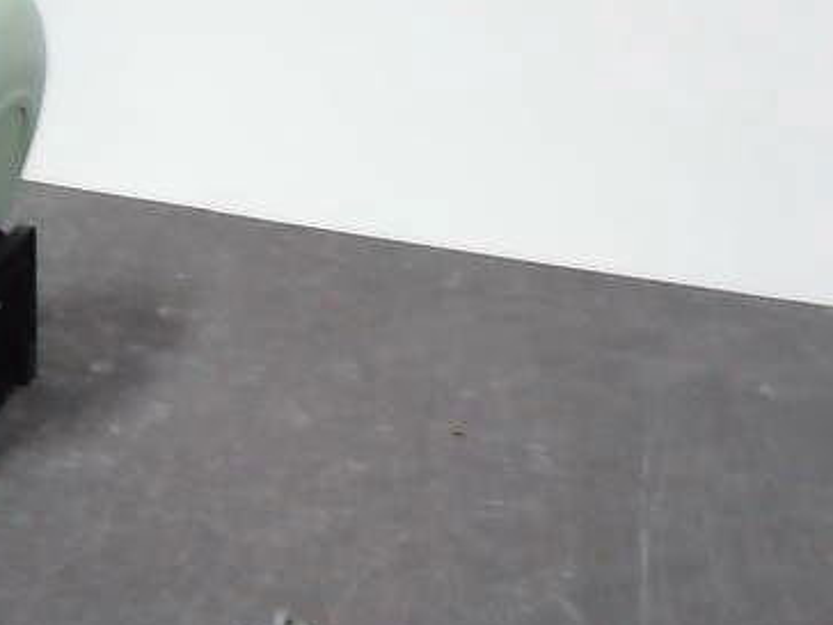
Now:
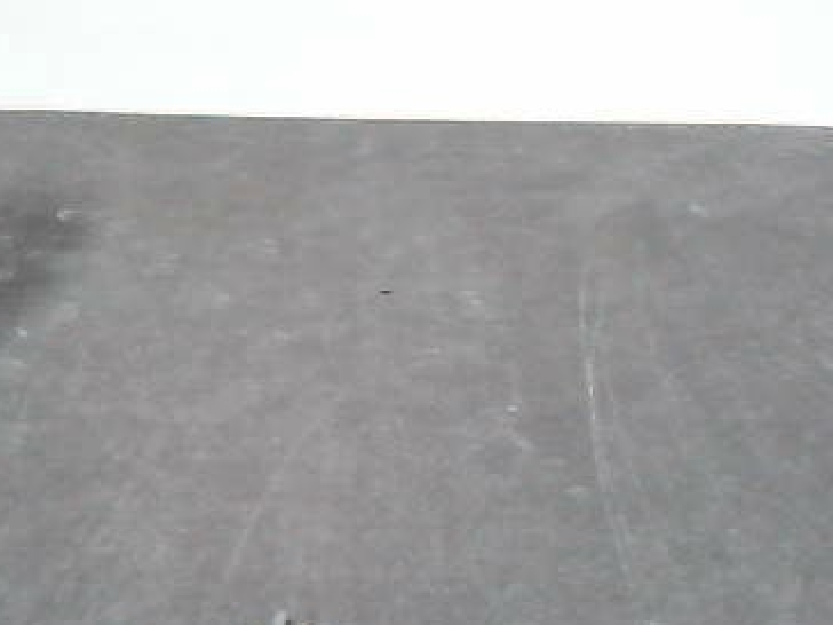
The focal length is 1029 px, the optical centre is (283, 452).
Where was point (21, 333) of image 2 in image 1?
[113, 429]
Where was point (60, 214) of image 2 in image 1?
[161, 310]
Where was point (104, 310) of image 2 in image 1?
[191, 415]
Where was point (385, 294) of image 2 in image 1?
[457, 435]
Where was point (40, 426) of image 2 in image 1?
[120, 527]
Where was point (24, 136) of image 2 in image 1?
[134, 225]
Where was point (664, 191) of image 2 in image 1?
[737, 365]
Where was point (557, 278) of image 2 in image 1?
[623, 443]
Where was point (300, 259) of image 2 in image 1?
[380, 389]
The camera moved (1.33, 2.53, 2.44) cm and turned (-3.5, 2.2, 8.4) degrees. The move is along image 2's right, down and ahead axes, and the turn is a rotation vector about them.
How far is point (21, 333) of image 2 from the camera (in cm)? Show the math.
Match in image 1: (113, 429)
Lens distortion: small
With the camera's turn undone = (113, 429) rotated by (3.5, -2.2, -8.4) degrees = (66, 394)
Parallax in y = 394 - 333 = 61 px
Pixels from centre = 394 - 452 = -58 px
Depth = (focal length × move down - pixels from centre × move ahead) / parallax = (1029 × 2.53 - (-58) × 2.44) / 61 = (2603.37 - (-141.52)) / 61 = 2744.89 / 61 = 45.0 cm
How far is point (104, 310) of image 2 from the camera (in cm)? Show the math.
Match in image 1: (191, 415)
Lens distortion: small
With the camera's turn undone = (191, 415) rotated by (3.5, -2.2, -8.4) degrees = (142, 369)
Parallax in y = 369 - 310 = 59 px
Pixels from centre = 369 - 452 = -83 px
Depth = (focal length × move down - pixels from centre × move ahead) / parallax = (1029 × 2.53 - (-83) × 2.44) / 59 = (2603.37 - (-202.52)) / 59 = 2805.89 / 59 = 47.6 cm
